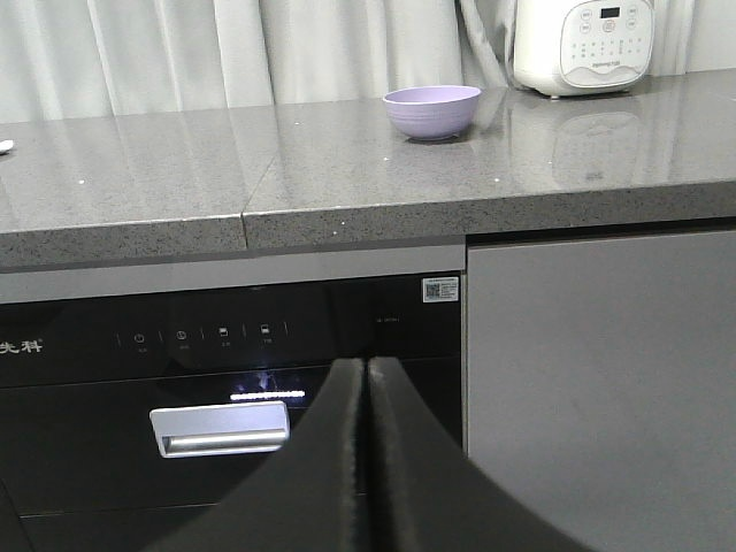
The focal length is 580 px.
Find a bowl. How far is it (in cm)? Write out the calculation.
Location: (426, 112)
Edges: (388, 112), (473, 112)
Size in the image = 473 - 388 = 85 px
True size: about 11.2 cm
Distance = focal length * true size / size in the image = 580 * 11.2 / 85 = 76.4 cm
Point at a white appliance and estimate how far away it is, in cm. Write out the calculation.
Location: (576, 46)
Edges: (514, 48), (651, 48)
Size in the image = 651 - 514 = 137 px
True size: about 22.6 cm
Distance = focal length * true size / size in the image = 580 * 22.6 / 137 = 95.7 cm
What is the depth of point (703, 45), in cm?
112.5
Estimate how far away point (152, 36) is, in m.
1.134
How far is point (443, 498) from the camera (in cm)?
7.1
